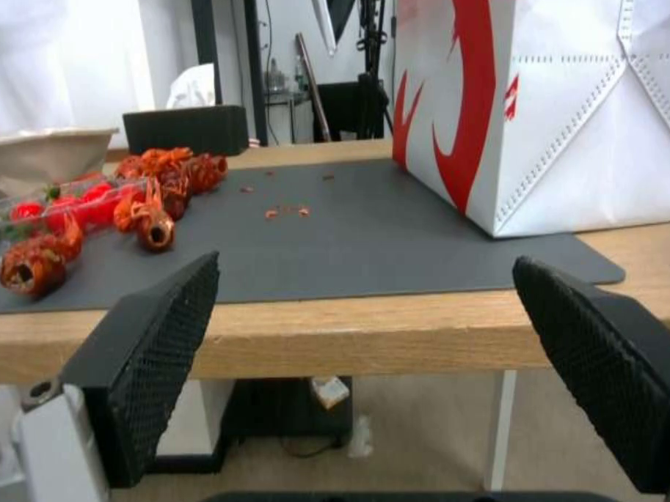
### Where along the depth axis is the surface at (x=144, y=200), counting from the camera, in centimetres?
35 cm

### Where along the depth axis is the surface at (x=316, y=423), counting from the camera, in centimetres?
115 cm

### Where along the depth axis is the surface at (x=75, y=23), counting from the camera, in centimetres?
78 cm

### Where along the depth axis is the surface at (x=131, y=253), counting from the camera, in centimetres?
30 cm

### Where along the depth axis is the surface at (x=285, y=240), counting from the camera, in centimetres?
31 cm

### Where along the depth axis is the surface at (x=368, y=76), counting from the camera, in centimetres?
203 cm

